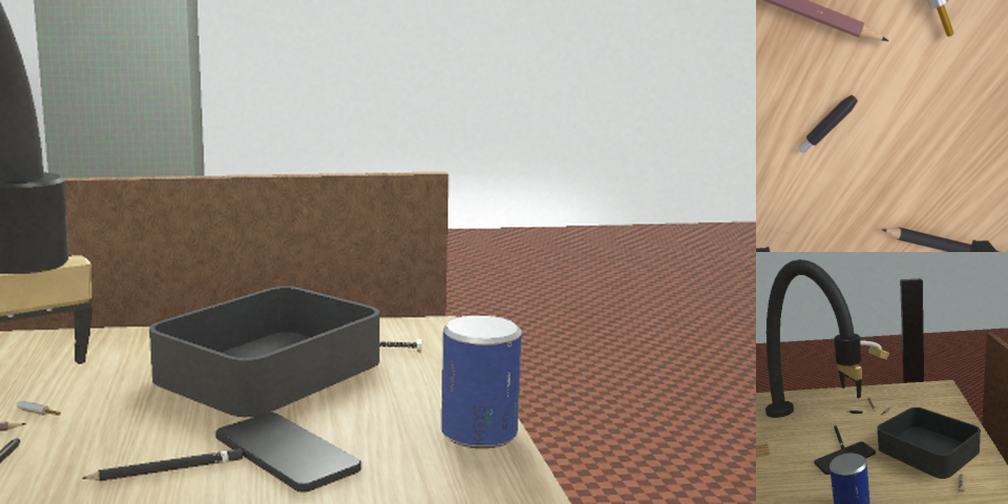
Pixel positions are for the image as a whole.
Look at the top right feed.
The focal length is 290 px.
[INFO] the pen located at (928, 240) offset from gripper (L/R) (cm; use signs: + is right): 5.5
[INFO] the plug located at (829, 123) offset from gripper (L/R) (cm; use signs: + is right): -2.0
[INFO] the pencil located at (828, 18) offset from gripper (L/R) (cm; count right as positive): -1.8
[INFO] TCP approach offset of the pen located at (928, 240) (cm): 7.4
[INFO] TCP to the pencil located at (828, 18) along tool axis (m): 0.077
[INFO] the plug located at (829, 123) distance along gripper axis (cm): 7.6
